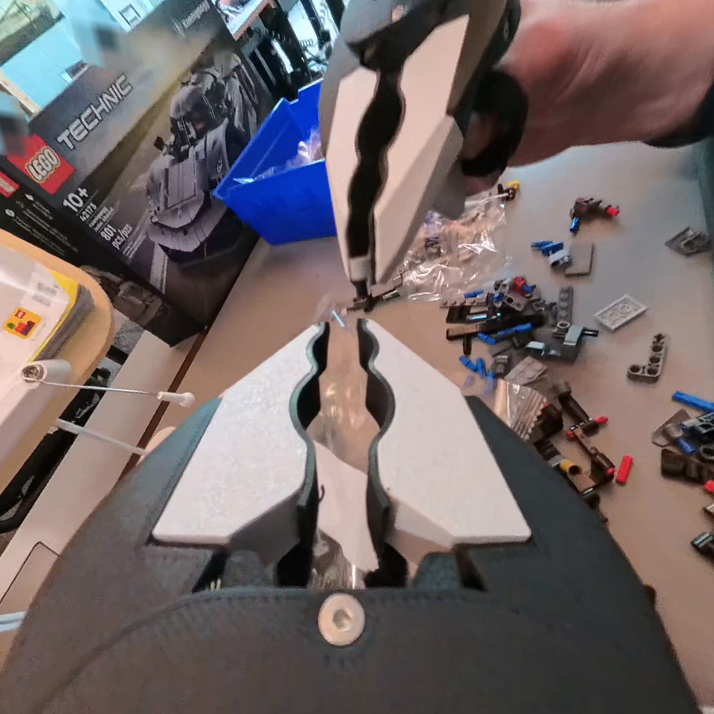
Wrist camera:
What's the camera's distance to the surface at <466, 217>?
0.331m

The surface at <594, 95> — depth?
0.203m

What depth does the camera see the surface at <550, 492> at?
0.071m

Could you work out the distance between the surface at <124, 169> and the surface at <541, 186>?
0.443m

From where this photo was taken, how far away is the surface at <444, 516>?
0.066m

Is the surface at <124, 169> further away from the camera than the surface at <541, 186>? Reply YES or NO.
YES

